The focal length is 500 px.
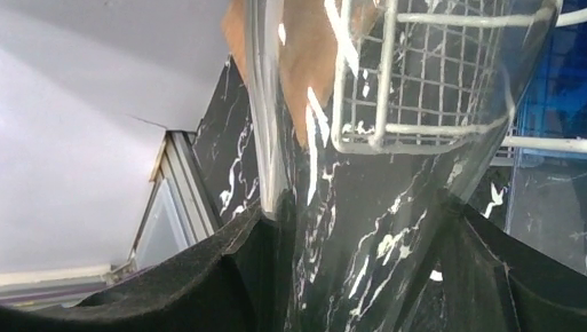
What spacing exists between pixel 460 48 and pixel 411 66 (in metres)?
0.012

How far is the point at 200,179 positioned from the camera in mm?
658

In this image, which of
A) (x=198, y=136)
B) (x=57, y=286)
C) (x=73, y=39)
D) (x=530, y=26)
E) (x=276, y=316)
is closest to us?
(x=530, y=26)

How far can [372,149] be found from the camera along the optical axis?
11.3cm

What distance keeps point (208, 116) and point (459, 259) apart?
56.1cm

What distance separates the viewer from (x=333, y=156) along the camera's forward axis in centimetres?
11.5

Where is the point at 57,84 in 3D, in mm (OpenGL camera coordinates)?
(-277, 99, -631)

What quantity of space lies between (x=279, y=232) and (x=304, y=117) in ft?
0.097

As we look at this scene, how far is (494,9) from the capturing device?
0.103 meters

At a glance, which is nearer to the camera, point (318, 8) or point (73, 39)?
point (318, 8)

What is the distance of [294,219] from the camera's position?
0.124 metres

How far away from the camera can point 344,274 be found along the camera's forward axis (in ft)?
0.403

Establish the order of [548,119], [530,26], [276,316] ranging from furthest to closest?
[548,119]
[276,316]
[530,26]

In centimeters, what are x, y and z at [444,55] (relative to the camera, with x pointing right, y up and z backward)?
(3.4, 2.5, -10.6)

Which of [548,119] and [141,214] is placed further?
[141,214]

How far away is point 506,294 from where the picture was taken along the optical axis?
7.3cm

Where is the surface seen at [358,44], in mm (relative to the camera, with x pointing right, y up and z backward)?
(14, 27, -106)

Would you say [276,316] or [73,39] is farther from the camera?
[73,39]

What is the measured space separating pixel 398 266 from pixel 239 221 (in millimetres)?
41

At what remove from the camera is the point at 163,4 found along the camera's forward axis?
60.5cm

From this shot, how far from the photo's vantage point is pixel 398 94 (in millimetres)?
108

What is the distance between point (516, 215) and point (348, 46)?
208mm

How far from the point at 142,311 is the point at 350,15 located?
7.1 centimetres
